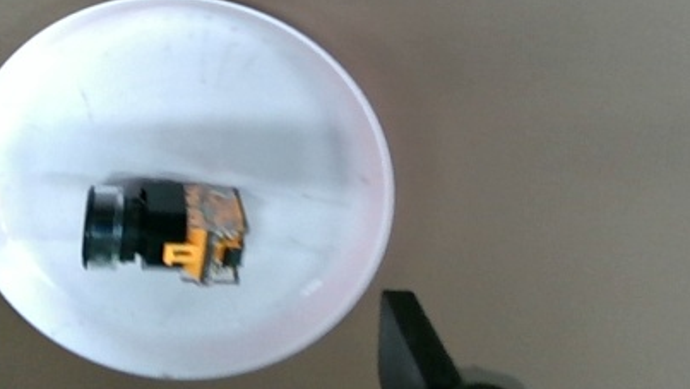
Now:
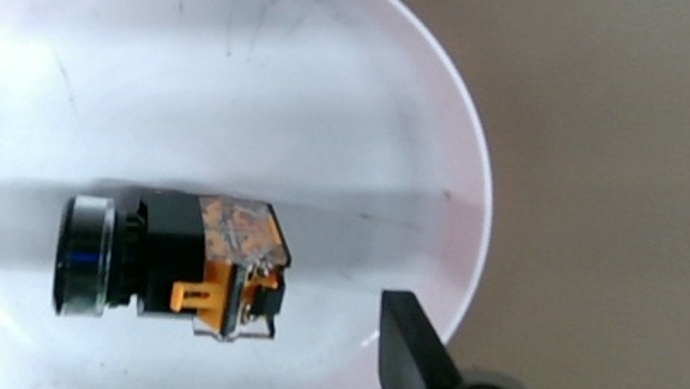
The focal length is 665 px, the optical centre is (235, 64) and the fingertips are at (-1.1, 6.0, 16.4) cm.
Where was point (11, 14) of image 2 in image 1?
[46, 58]
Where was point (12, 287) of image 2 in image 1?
[49, 250]
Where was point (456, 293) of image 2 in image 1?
[370, 250]
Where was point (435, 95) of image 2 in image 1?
[352, 111]
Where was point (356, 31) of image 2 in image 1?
[294, 63]
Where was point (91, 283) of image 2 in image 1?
[108, 245]
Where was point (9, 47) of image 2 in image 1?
[44, 80]
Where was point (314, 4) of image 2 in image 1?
[263, 46]
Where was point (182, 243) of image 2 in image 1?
[172, 218]
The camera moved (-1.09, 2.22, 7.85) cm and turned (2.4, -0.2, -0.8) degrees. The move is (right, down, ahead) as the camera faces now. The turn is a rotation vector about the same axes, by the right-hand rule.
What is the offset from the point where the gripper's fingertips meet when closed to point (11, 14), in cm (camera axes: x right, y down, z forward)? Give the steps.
In image 1: (46, 58)
Lens distortion: small
Corrected for the turn = (46, 58) rotated by (-2.4, 0.2, 0.8) degrees = (48, 83)
Disparity in y = 83 - 14 = 69 px
Pixels from centre = 83 - 64 = 19 px
Depth = (focal length · move down - pixels from centre · move ahead) / disparity = (665 · 2.22 - 19 · 7.85) / 69 = (1476.3 - 149.15) / 69 = 1327.15 / 69 = 19.2 cm
Right of the camera = (x - centre x) · depth / focal length = (11 - 235) · 19.2 / 665 = -6.5 cm
Down from the camera = (y - centre y) · depth / focal length = (14 - 64) · 19.2 / 665 = -1.4 cm
Offset = (right, down, depth) - fingertips = (-6.5, -1.4, 19.2) - (-1.1, 6.0, 16.4) = (-5.4, -7.4, 2.8) cm
Would closing now pinch that exact spot? no
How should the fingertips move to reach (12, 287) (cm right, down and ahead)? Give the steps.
In image 1: (49, 250)
Lens distortion: small
Corrected for the turn = (49, 250) rotated by (-2.4, 0.2, 0.8) degrees = (46, 278)
Disparity in x = 46 - 12 = 34 px
Pixels from centre = 46 - 235 = -189 px
Depth = (focal length · move right - pixels from centre · move ahead) / disparity = (665 · (-1.09) - (-189) · 7.85) / 34 = (-724.85 - (-1483.65)) / 34 = 758.8 / 34 = 22.3 cm
Right of the camera = (x - centre x) · depth / focal length = (12 - 235) · 22.3 / 665 = -7.5 cm
Down from the camera = (y - centre y) · depth / focal length = (287 - 64) · 22.3 / 665 = 7.5 cm
Offset = (right, down, depth) - fingertips = (-7.5, 7.5, 22.3) - (-1.1, 6.0, 16.4) = (-6.4, 1.5, 5.9) cm
Would closing now pinch that exact spot? no
